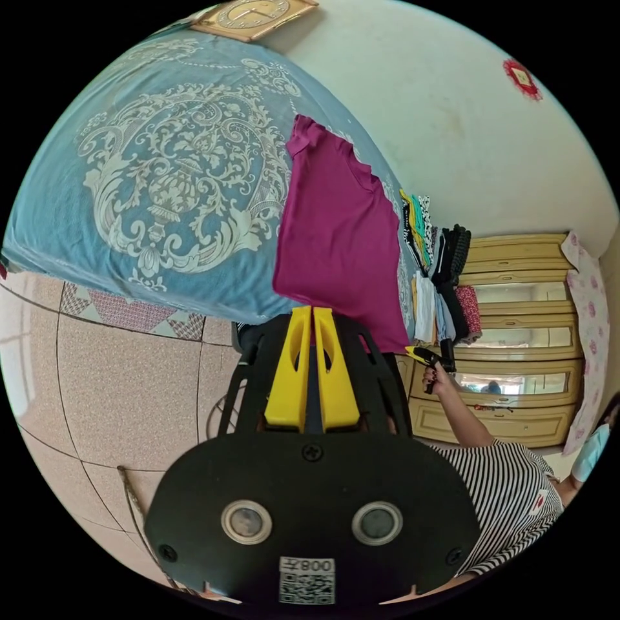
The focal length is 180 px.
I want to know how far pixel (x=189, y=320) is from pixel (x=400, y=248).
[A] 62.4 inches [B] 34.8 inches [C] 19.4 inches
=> [B] 34.8 inches
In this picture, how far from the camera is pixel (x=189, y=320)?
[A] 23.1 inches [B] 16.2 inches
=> [A] 23.1 inches
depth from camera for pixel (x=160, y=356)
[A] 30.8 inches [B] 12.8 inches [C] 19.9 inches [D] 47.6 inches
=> [C] 19.9 inches
